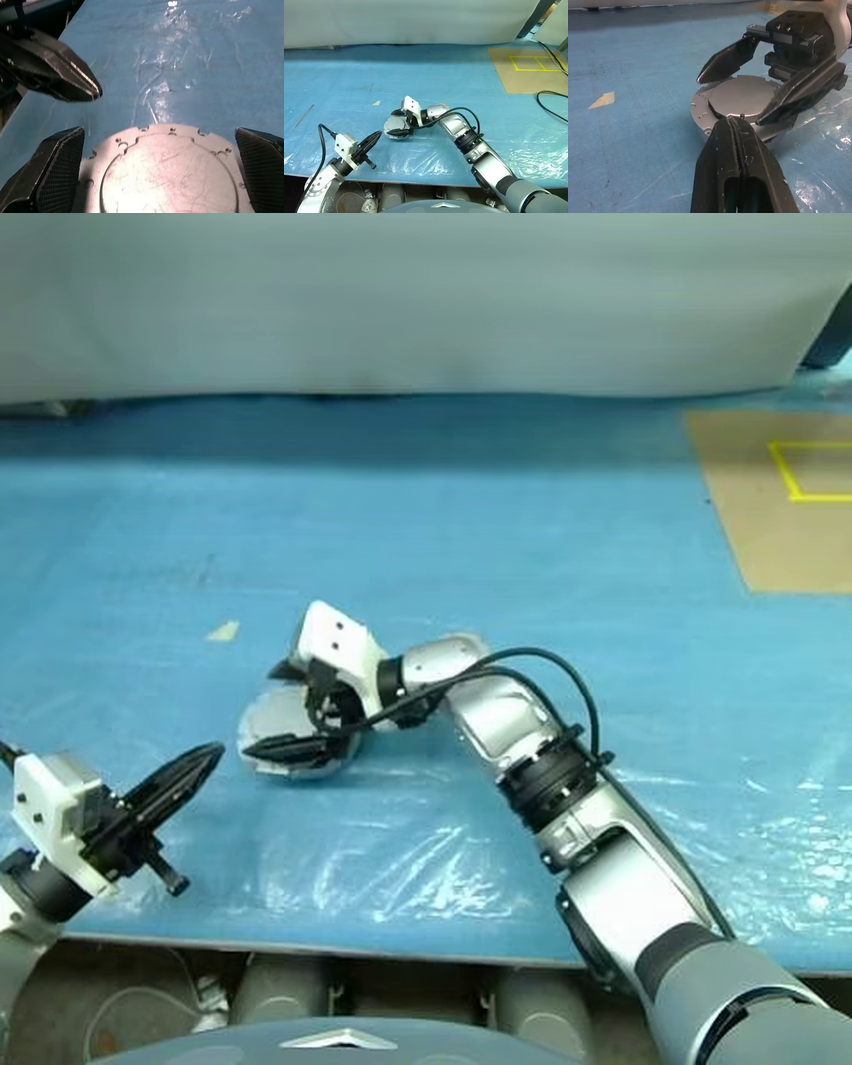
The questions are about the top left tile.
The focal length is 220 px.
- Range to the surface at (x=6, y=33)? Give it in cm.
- It's about 12.5 centimeters away.
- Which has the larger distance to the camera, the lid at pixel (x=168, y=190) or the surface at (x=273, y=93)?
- It's the surface at (x=273, y=93).
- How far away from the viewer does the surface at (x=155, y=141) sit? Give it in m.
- Maybe 0.100 meters.
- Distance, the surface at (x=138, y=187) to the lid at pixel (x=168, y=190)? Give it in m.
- ~0.011 meters
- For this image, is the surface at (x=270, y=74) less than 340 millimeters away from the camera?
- Yes
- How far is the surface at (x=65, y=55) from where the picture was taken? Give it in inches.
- Its depth is about 4.4 inches.
